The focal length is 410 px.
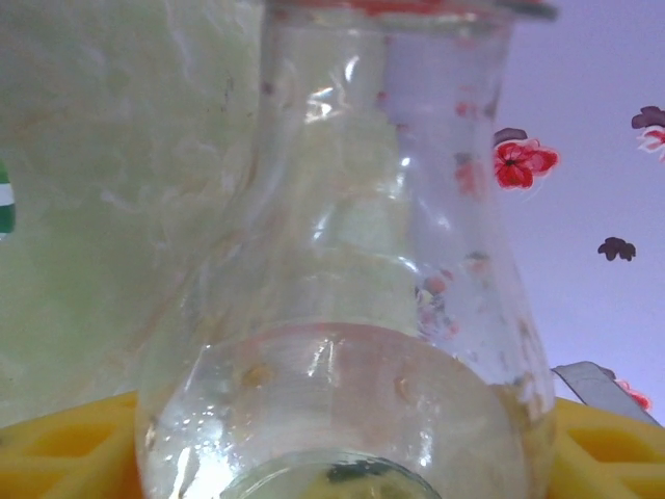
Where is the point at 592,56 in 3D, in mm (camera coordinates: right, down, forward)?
(334, -247, 519)

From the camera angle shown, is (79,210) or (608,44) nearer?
(79,210)

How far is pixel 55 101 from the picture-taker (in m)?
0.17

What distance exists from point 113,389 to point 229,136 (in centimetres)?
15.7

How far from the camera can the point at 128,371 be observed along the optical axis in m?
0.19

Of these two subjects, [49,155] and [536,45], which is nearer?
[49,155]

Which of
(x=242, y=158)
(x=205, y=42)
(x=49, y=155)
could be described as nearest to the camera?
(x=49, y=155)

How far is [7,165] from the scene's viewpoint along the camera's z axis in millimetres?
150

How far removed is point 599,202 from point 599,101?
13.0cm

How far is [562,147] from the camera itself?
1.804 ft

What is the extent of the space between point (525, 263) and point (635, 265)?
133 mm

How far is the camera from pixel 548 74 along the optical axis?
0.54 metres

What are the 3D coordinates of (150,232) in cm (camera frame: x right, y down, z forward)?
(-9.2, -0.8, 20.4)

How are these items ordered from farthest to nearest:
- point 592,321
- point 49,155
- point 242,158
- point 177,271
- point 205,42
point 592,321 > point 242,158 > point 205,42 > point 177,271 > point 49,155

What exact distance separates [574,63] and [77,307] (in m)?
0.62

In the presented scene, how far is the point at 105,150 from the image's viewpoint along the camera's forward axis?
0.603 feet

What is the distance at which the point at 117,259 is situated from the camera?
0.19 metres

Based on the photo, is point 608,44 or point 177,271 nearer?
point 177,271

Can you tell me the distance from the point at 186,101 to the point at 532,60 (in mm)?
508

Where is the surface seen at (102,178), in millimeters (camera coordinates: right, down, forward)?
(-104, -32, 183)

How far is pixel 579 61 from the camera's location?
1.726 feet

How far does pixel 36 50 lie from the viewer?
16.0cm

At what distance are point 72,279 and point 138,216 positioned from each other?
0.04 meters
